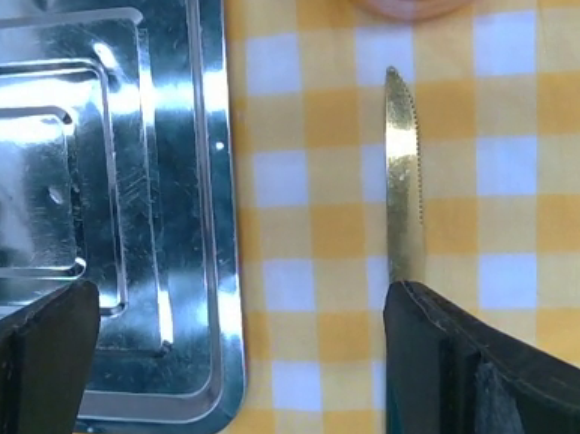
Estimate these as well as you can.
From the lens, pixel (323, 9) is about 26.4 cm away.
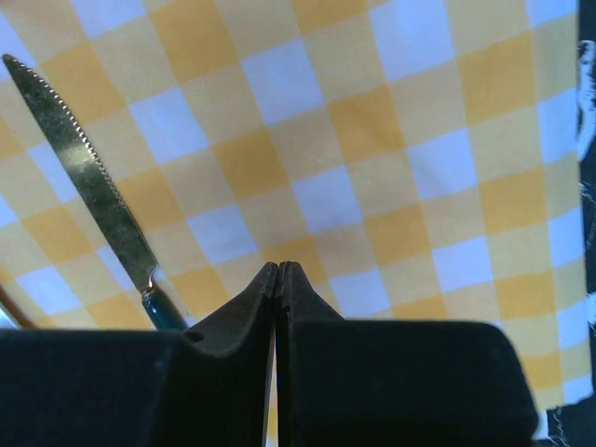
From the lens, pixel (451, 161) is about 15.1 cm away.
